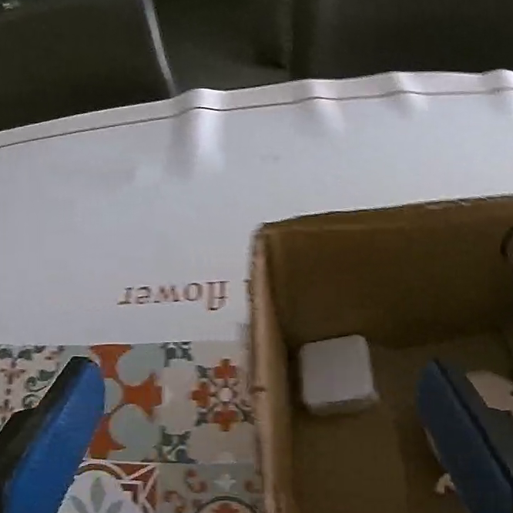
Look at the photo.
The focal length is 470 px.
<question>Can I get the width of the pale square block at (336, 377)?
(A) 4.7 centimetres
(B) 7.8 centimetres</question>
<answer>A</answer>
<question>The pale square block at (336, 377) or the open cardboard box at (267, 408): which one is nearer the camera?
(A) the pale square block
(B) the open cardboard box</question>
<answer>B</answer>
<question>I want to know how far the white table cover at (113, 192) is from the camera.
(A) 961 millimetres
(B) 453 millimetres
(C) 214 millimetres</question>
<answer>B</answer>
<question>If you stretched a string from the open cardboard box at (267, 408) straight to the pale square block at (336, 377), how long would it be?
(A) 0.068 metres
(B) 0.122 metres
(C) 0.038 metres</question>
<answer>B</answer>
